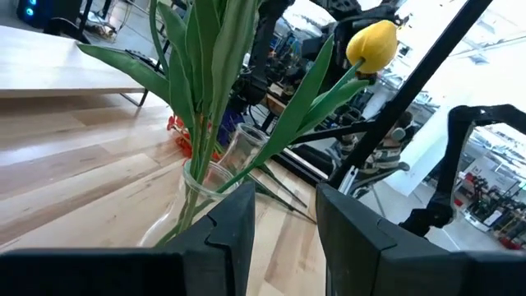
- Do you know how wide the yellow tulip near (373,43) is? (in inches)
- Something like 1.5 inches.
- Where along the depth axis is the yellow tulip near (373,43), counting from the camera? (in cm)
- About 19.3 centimetres.
